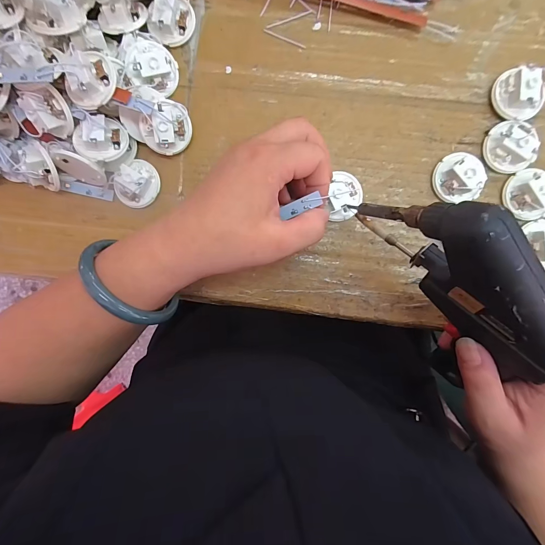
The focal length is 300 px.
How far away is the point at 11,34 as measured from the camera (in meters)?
0.20

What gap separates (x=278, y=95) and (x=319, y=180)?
92 millimetres

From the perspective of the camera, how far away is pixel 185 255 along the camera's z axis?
0.18 meters

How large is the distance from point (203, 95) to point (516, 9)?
248 mm

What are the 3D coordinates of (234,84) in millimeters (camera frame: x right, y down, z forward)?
(-31, -153, 244)

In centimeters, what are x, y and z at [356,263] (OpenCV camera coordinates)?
(6.9, -0.8, 25.2)

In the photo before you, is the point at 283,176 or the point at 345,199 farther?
the point at 345,199

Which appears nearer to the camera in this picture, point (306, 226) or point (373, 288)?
point (306, 226)

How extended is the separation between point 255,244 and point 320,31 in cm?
19.1

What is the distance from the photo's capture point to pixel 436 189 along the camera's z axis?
0.24m

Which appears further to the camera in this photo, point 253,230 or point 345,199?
point 345,199

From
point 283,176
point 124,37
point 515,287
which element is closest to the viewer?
point 515,287

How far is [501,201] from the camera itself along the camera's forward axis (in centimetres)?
24.6

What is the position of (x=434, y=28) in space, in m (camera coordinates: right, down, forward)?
(0.126, -0.190, 0.239)

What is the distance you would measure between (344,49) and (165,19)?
14.0 cm

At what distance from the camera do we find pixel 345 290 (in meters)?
0.25

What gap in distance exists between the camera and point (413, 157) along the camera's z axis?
0.24 metres

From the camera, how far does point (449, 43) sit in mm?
238

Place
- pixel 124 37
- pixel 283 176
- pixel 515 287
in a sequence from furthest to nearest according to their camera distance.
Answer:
pixel 124 37
pixel 283 176
pixel 515 287

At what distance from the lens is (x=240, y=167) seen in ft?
0.57

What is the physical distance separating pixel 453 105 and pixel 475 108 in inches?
0.64

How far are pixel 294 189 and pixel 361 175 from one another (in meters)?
0.06

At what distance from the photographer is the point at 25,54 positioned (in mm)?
186
